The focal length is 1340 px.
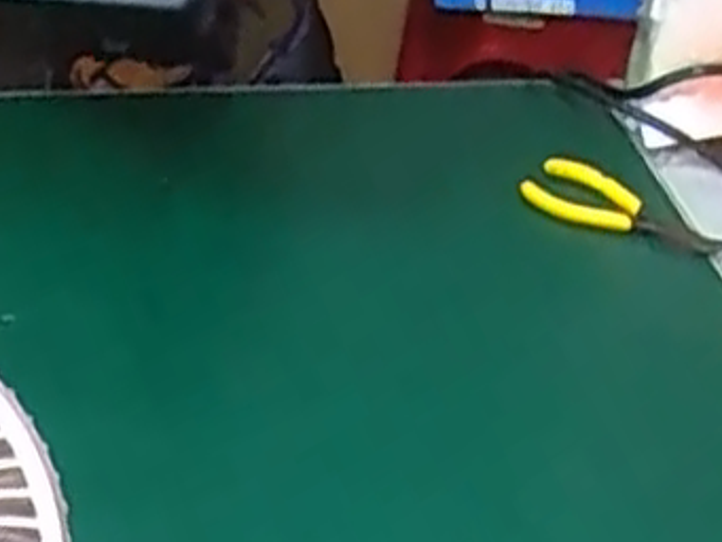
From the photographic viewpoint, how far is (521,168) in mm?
760

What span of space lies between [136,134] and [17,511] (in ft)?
1.438

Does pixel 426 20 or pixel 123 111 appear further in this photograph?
pixel 426 20

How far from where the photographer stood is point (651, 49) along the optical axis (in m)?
0.779

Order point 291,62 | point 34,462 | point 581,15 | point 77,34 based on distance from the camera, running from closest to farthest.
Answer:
point 34,462, point 77,34, point 291,62, point 581,15

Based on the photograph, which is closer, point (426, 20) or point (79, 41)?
point (79, 41)

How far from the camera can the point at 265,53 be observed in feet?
3.198

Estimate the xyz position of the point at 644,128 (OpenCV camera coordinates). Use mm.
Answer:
(167, -84, 792)

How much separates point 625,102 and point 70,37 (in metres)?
0.360

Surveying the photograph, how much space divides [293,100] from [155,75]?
0.131 metres

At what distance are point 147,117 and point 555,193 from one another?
24.8 centimetres

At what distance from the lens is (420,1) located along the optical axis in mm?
1544

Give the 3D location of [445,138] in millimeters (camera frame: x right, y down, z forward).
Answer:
(49, -77, 781)

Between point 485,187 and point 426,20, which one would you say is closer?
point 485,187

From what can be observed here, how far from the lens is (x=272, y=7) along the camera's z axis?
96.1 cm

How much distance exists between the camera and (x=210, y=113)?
0.810 meters

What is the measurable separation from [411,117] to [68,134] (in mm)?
200

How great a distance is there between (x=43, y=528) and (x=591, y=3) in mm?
1270

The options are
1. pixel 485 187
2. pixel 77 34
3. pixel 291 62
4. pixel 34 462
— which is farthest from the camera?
pixel 291 62

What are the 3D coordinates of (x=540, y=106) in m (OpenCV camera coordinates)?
(0.110, -0.100, 0.819)

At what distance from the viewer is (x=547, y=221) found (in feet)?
2.411

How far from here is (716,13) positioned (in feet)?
2.502

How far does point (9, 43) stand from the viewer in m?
0.908
